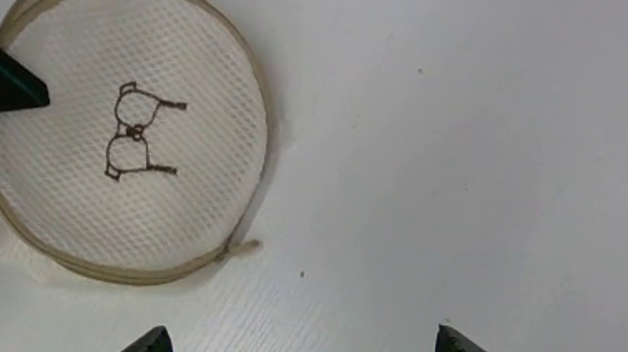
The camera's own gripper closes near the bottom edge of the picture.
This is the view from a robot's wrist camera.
(1) Left or right of the gripper: the bag at (178, 52)?
(a) right
(b) left
Solution: b
